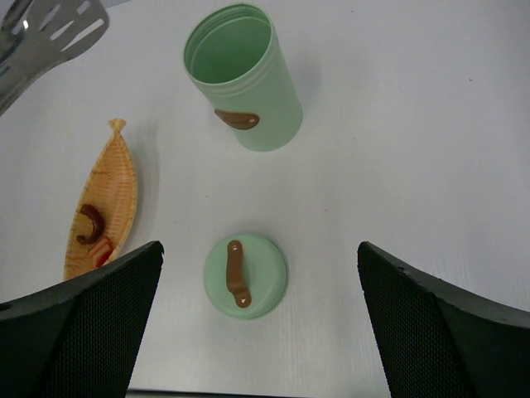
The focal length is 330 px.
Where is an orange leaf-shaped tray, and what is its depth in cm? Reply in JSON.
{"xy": [111, 186], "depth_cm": 51.2}
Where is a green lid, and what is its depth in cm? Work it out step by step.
Pixel: (257, 274)
Endpoints: (245, 233), (245, 318)
Size in pixels = 318 - 233 = 85 px
Actual size ≈ 10.2 cm
Distance = focal length · actual size / size in pixels = 330 · 10.2 / 85 = 39.6 cm
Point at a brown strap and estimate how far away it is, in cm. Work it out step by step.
Pixel: (236, 286)
Endpoints: (230, 242), (242, 307)
Size in pixels = √((242 - 230)² + (307 - 242)²) = 66 px
Actual size ≈ 8.0 cm
Distance = focal length · actual size / size in pixels = 330 · 8.0 / 66 = 40.0 cm
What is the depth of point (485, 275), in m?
0.342
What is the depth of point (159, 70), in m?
0.574
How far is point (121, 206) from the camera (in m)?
0.500
